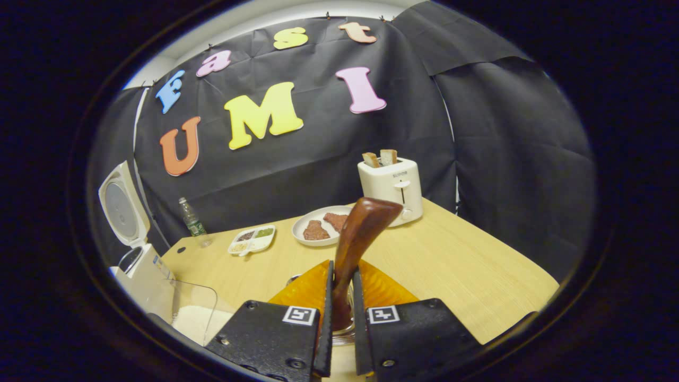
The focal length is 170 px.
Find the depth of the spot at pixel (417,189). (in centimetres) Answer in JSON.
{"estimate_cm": 35.9}
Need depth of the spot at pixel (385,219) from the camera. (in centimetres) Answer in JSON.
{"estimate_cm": 8.7}
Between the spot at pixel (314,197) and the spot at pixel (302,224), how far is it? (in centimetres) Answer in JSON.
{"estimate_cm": 23.2}
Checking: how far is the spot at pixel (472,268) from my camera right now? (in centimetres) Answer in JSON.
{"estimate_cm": 18.9}
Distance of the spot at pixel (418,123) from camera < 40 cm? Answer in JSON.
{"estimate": false}
